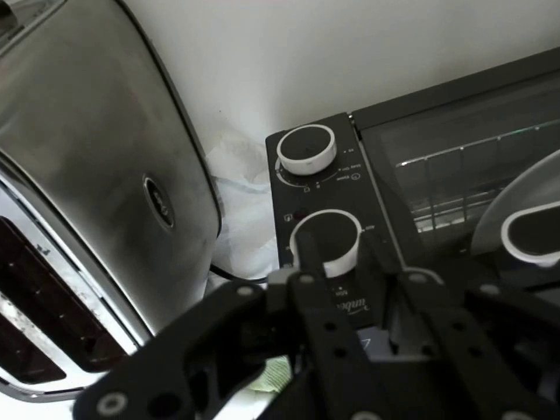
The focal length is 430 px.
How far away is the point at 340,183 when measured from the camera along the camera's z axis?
0.952ft

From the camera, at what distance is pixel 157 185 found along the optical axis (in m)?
0.267

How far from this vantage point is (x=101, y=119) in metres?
0.234

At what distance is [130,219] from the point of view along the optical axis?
0.782 ft

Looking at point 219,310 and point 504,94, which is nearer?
point 219,310

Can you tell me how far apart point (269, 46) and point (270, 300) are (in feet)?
0.843

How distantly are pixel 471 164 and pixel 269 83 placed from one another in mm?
164

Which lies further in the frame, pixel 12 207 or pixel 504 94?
pixel 504 94

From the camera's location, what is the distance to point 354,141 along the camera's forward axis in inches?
12.39

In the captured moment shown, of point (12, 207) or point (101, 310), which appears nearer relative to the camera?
point (12, 207)

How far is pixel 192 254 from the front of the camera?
1.002 ft

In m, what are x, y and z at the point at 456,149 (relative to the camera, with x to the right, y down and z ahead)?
(0.120, -0.041, 0.297)

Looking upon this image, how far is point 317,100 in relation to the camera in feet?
1.177

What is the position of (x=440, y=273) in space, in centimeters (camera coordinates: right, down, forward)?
(8.3, 3.3, 22.8)

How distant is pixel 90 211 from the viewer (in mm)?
212

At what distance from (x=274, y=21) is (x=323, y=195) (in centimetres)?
14.1

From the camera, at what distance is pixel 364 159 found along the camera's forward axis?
0.308m

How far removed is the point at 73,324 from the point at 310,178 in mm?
184

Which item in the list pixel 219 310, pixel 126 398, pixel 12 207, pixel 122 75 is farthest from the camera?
pixel 122 75

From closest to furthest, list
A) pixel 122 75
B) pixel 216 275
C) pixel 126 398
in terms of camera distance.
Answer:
pixel 126 398, pixel 122 75, pixel 216 275

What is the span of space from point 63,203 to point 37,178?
0.016 metres

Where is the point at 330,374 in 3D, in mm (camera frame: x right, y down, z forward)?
(9, 31, 81)

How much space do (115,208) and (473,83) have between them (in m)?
0.267
